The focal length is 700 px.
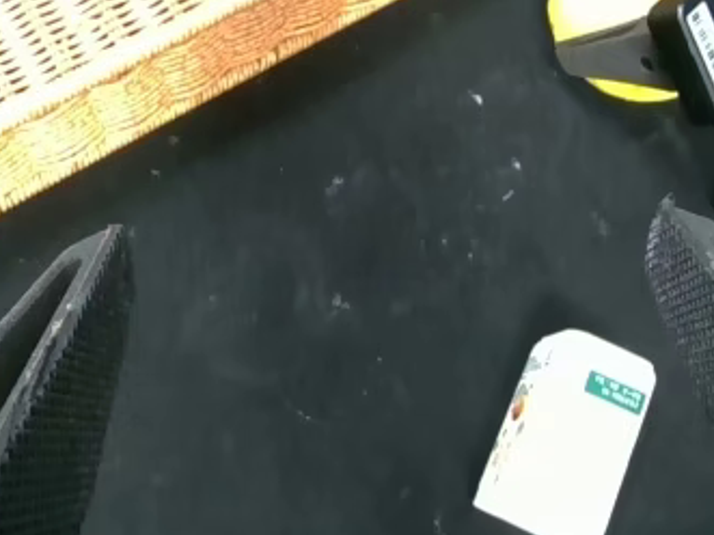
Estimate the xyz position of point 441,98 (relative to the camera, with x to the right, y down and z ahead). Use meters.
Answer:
(0.040, -0.082, 0.338)

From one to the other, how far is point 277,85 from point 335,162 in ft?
0.16

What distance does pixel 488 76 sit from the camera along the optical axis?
342 millimetres

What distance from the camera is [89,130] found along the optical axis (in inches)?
11.39

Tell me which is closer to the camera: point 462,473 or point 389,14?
point 462,473

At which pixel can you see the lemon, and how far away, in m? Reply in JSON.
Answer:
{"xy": [605, 14], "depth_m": 0.313}

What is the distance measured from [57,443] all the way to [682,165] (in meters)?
0.33

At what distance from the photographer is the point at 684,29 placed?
0.26 m

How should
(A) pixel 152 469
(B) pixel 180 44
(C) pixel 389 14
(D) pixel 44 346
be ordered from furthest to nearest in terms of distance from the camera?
1. (C) pixel 389 14
2. (A) pixel 152 469
3. (B) pixel 180 44
4. (D) pixel 44 346

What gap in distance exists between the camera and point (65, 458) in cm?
8.3

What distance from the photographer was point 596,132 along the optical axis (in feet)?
1.12

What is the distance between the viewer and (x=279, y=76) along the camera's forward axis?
1.093 feet

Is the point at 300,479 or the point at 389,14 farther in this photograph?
the point at 389,14

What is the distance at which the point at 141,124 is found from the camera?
31.2cm

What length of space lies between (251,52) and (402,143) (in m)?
0.08

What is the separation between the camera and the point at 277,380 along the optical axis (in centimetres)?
30.3

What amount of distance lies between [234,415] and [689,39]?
0.23 m

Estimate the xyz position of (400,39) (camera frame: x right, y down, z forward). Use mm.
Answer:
(21, -112, 343)
